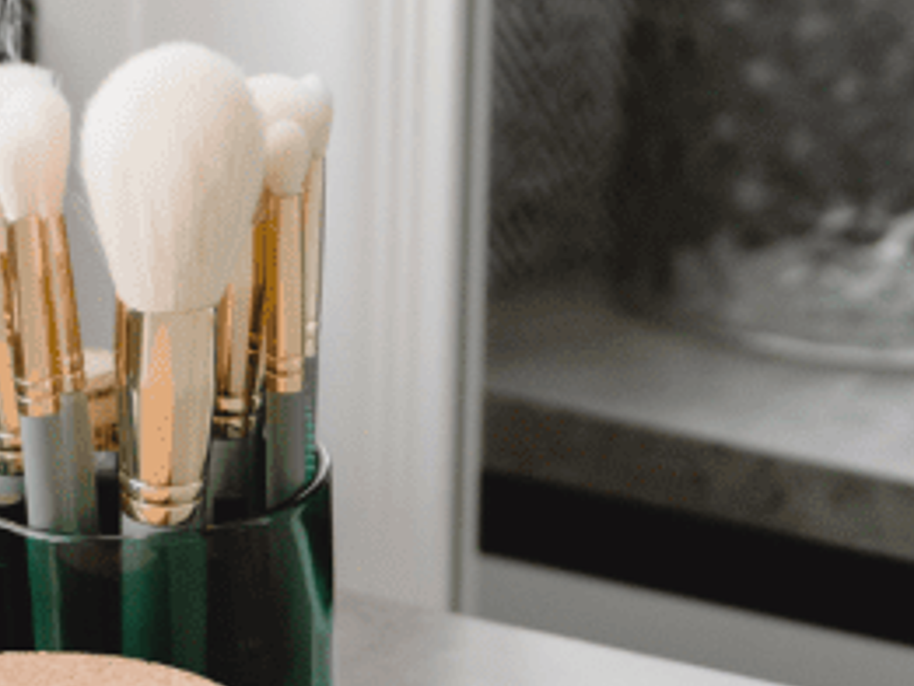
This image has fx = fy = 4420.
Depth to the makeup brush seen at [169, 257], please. About 0.876 m.
